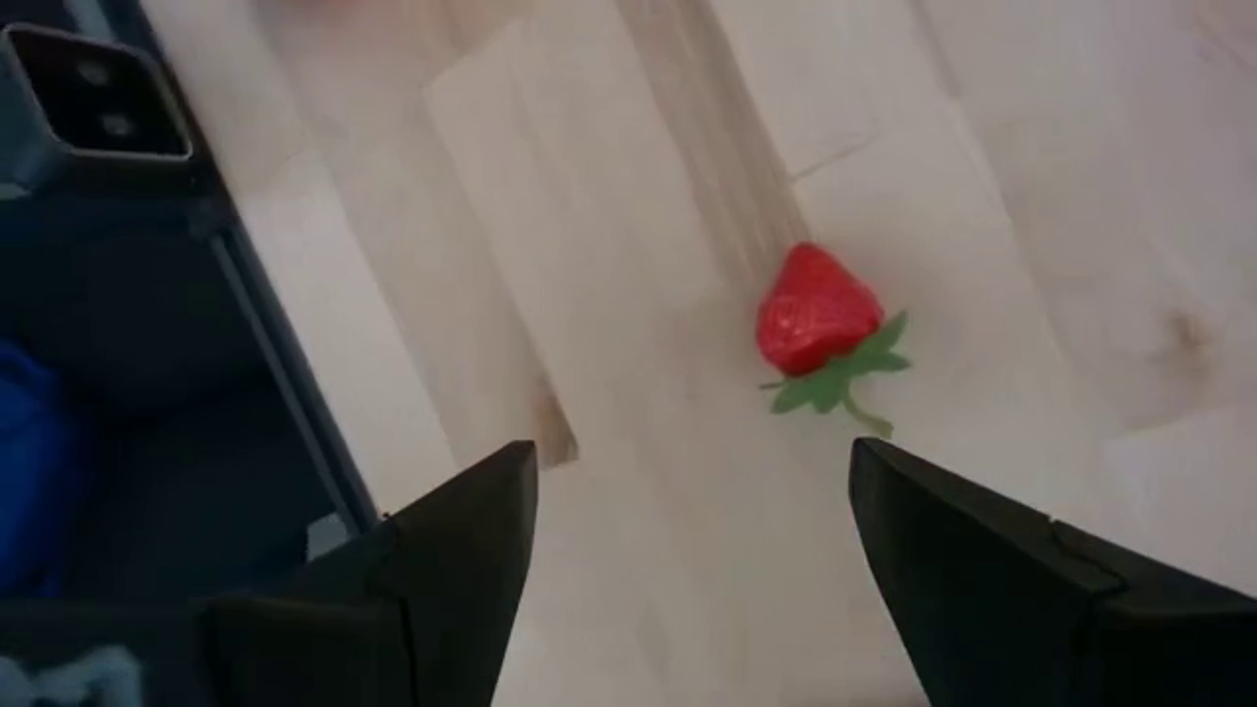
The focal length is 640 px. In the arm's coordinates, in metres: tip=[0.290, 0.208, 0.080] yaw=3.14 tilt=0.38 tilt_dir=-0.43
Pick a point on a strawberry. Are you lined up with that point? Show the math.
Strawberry: pixel (827, 336)
Going straight down, the gripper lands at: (765, 364)
Error right in the image ≈ 0.019 m
Error up in the image ≈ 0.013 m
Image right, in the arm's axes = (cos(yaw), sin(yaw)) = (cos(3.14), sin(3.14)) = (-1.000, 0.002)
Image up, in the arm's axes = (-sin(yaw), cos(yaw)) = (-0.002, -1.000)
Move = error right × image right + error up × image up = 0.019 × (-1.000, 0.002) + 0.013 × (-0.002, -1.000) = (-0.019, -0.013) m
Target = tip + move = (0.290, 0.208) + (-0.019, -0.013) = (0.271, 0.195) m
Distance to move = √((-0.019)² + (-0.013)²) = 0.023 m
Lined up (within 0.02 m)? 0.023 ≥ 0.02, so no
